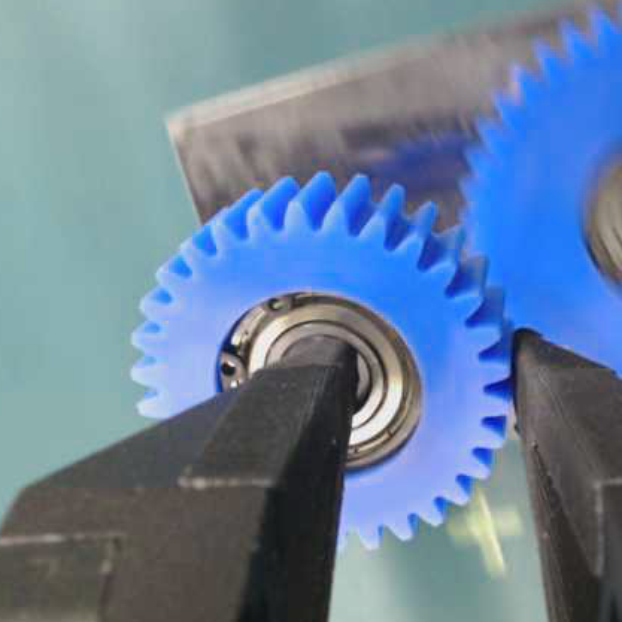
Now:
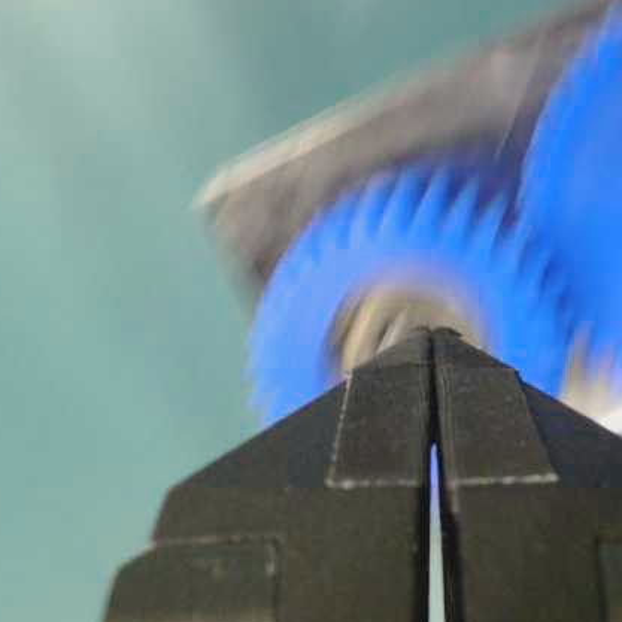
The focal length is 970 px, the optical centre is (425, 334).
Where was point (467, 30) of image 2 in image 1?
[438, 21]
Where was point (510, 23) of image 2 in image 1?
[480, 19]
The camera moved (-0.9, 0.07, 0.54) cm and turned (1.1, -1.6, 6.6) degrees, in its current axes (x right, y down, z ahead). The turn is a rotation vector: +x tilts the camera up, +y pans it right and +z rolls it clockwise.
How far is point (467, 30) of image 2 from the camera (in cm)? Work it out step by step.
In image 1: (438, 21)
Lens distortion: small
Without the rotation = (438, 21) rotated by (-1.1, 1.6, -6.6) degrees = (430, 40)
Disparity in x = 430 - 467 = -37 px
Pixels from centre = 430 - 425 = 5 px
Depth = (focal length * move right - pixels from centre * move ahead) / disparity = (970 * (-0.9) - 5 * 0.54) / (-37) = (-873 - 2.7) / (-37) = -875.7 / (-37) = 23.7 cm
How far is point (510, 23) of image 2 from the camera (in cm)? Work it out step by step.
In image 1: (480, 19)
Lens distortion: small
Without the rotation = (480, 19) rotated by (-1.1, 1.6, -6.6) degrees = (471, 33)
Disparity in x = 471 - 510 = -39 px
Pixels from centre = 471 - 425 = 46 px
Depth = (focal length * move right - pixels from centre * move ahead) / disparity = (970 * (-0.9) - 46 * 0.54) / (-39) = (-873 - 24.84) / (-39) = -897.84 / (-39) = 23.0 cm
